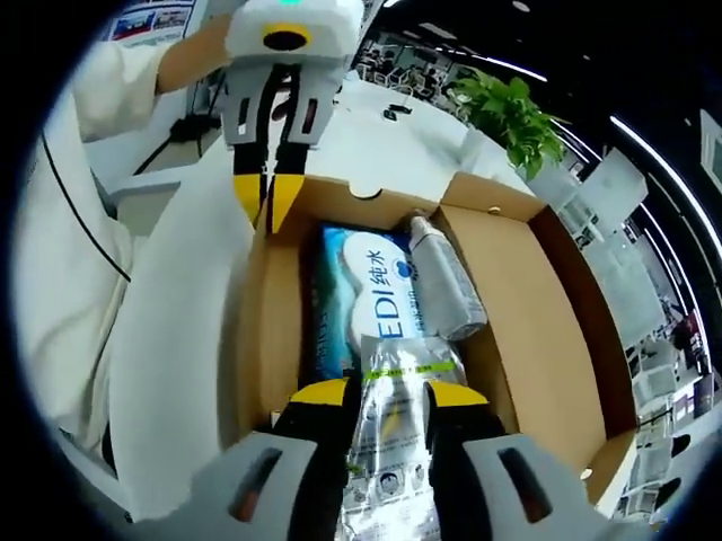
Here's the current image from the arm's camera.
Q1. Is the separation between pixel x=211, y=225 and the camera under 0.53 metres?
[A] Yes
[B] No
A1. [A] Yes

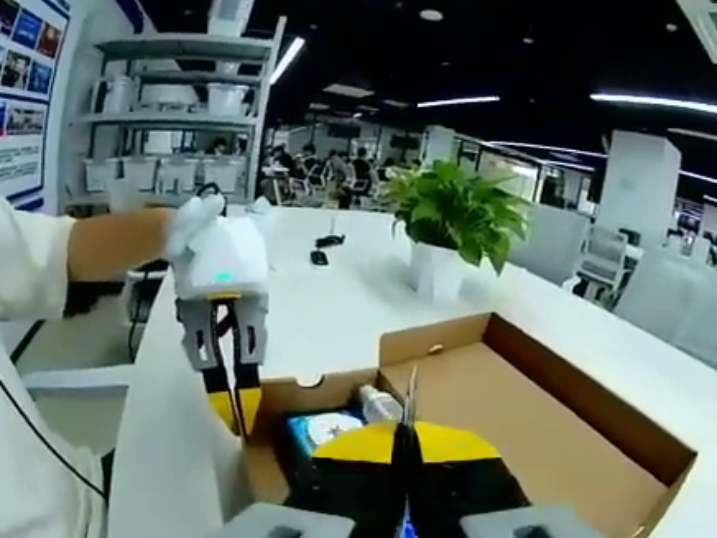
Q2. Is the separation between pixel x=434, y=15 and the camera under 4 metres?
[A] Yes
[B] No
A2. [A] Yes

